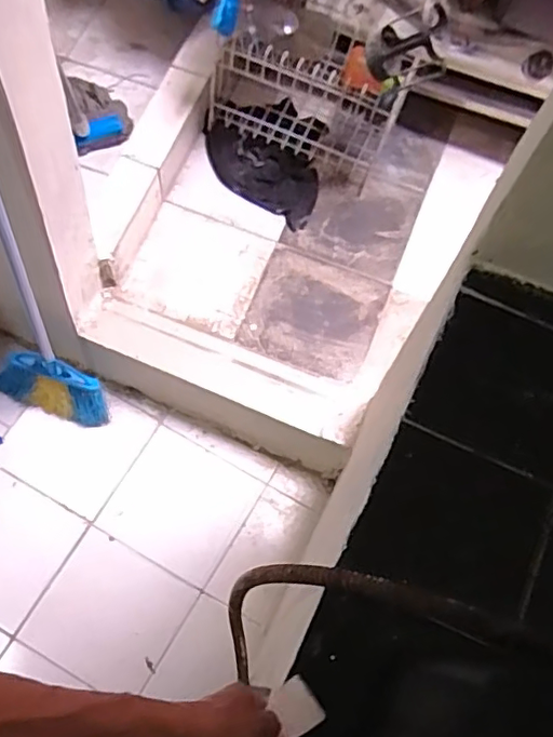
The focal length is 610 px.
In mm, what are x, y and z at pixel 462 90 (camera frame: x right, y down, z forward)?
(427, -620, 1707)

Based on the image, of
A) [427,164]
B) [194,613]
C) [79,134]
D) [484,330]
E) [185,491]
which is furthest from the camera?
[427,164]

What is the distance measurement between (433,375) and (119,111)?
1.255 metres

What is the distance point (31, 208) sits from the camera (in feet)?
3.872

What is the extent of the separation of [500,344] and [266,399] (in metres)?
0.680

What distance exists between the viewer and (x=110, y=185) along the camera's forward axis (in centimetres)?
154.0

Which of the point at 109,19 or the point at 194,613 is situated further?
the point at 109,19

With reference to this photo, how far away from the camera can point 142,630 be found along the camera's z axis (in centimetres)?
123.3

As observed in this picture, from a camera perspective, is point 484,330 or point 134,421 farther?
point 134,421

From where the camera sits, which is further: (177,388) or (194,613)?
(177,388)

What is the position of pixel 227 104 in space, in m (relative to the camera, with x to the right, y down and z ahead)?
(-0.147, -0.639, 1.770)

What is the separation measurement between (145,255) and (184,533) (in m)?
0.676

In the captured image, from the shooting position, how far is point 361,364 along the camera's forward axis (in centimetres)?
147.1

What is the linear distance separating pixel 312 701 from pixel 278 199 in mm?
1321

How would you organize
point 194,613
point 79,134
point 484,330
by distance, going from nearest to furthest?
point 484,330 → point 194,613 → point 79,134

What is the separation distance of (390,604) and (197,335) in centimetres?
96.5

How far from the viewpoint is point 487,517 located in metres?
0.689

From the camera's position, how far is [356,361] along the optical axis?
58.22 inches

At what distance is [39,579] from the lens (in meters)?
1.257

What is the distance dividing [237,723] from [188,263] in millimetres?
1241

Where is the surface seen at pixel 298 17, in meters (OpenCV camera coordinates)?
(0.029, -0.722, 1.555)

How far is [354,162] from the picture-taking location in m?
1.717

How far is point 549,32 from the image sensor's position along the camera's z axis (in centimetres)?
152.7
